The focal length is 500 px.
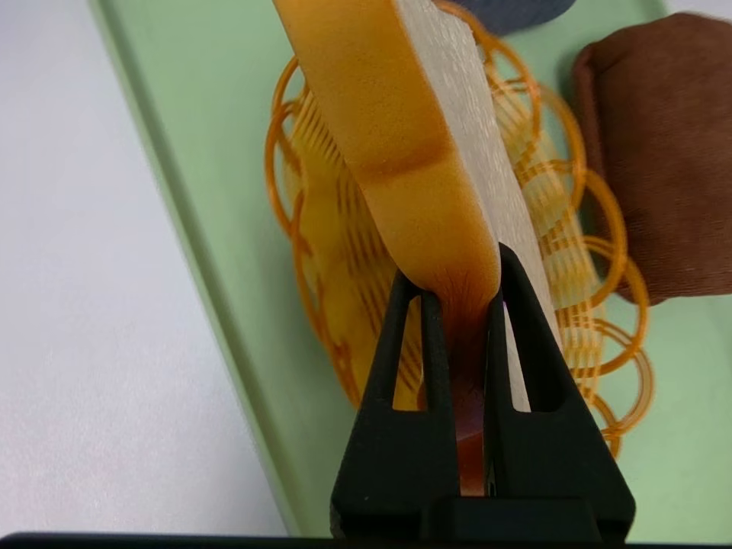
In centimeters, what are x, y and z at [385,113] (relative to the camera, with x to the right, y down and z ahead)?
(0.3, -2.7, 8.3)

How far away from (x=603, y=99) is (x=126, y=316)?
21.8 centimetres

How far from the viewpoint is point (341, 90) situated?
83 millimetres

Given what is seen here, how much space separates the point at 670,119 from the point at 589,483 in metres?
0.185

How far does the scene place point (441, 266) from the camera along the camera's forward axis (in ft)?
0.308

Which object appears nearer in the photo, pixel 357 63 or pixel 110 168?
pixel 357 63

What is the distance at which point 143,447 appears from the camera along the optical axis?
0.191 metres

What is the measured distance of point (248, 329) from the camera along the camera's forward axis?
0.202 meters

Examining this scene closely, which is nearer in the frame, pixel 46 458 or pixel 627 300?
pixel 46 458

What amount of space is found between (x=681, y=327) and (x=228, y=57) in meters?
0.251

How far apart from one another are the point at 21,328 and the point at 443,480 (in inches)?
7.20

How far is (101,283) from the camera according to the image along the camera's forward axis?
19.7cm

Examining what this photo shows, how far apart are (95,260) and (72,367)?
0.134ft

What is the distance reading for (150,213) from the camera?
0.204 metres

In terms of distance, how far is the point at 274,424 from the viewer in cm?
19.8

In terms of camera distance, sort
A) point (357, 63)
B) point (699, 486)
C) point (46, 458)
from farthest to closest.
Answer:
point (699, 486) > point (46, 458) > point (357, 63)

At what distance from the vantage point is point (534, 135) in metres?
0.180

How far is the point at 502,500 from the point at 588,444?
1.9cm

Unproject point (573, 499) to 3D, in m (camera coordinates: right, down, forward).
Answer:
(0.027, 0.029, 0.061)

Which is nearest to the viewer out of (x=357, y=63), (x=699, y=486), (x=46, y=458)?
(x=357, y=63)

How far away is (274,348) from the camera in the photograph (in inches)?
7.99

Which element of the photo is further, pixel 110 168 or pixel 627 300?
pixel 627 300

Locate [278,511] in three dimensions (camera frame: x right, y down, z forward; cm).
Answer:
(-3.3, 9.2, 19.5)
